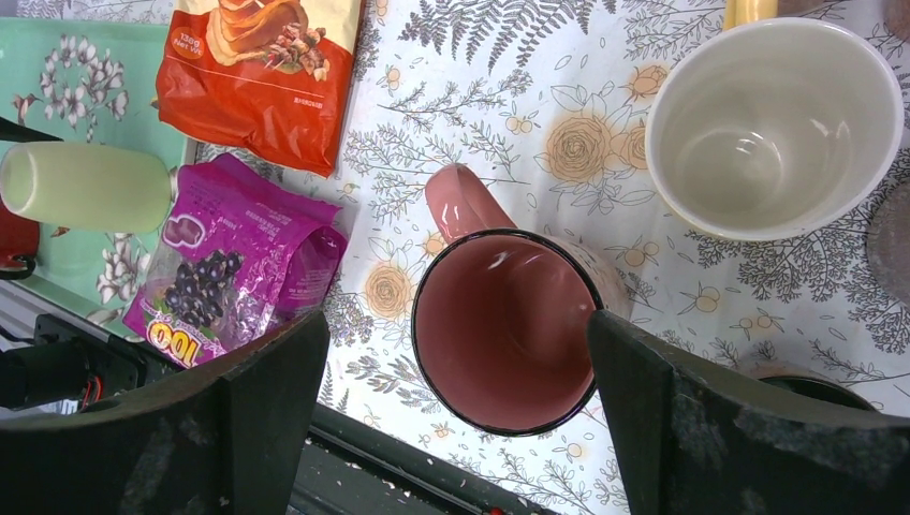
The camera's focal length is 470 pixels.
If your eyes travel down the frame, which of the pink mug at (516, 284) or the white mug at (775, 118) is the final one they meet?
the pink mug
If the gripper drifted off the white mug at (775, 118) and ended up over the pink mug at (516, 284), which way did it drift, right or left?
left
